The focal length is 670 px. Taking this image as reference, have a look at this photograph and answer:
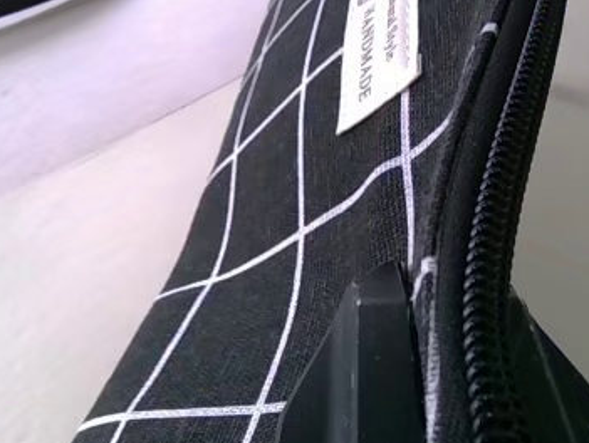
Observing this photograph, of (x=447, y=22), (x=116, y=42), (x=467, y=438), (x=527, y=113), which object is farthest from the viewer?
(x=116, y=42)

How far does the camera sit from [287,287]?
0.433 ft

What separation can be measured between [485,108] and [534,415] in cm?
3.8

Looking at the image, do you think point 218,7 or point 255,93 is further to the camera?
point 218,7

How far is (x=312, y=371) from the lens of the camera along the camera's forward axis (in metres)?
0.071

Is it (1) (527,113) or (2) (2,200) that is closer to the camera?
(1) (527,113)

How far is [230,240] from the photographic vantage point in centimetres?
16.7

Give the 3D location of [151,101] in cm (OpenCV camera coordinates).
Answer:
(-5.4, -4.6, 26.3)

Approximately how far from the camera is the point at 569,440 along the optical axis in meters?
0.061

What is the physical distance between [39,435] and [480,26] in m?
0.125

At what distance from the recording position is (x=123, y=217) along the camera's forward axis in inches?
8.21

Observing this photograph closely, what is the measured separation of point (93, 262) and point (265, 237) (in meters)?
0.066

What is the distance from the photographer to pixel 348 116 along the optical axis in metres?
0.144

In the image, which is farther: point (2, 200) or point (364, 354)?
point (2, 200)

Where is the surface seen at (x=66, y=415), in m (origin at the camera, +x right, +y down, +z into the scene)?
(-0.051, 0.044, 0.154)

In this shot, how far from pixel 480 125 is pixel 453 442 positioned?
0.038 m

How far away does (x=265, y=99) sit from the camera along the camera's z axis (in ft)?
0.649

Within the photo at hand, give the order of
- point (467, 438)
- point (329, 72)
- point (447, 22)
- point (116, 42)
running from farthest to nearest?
point (116, 42)
point (329, 72)
point (447, 22)
point (467, 438)

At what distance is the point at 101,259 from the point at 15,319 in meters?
0.028

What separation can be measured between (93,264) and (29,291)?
0.058 ft

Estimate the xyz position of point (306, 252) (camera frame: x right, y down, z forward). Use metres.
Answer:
(0.002, 0.006, 0.133)

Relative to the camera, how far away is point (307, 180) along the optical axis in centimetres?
14.7

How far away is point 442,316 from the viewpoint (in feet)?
0.219
